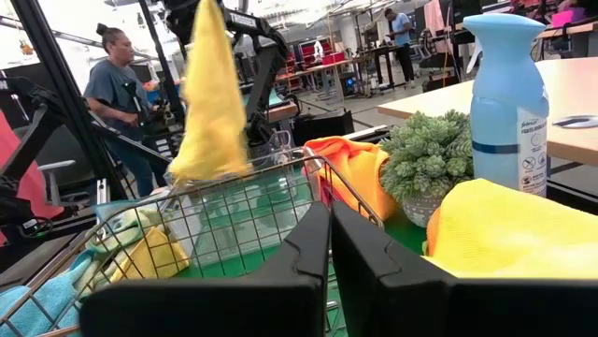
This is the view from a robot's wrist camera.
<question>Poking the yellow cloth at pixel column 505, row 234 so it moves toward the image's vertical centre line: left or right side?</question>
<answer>right</answer>
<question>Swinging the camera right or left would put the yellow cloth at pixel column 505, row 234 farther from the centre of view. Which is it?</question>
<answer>left</answer>
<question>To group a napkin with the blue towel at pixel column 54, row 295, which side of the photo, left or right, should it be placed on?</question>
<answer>left</answer>
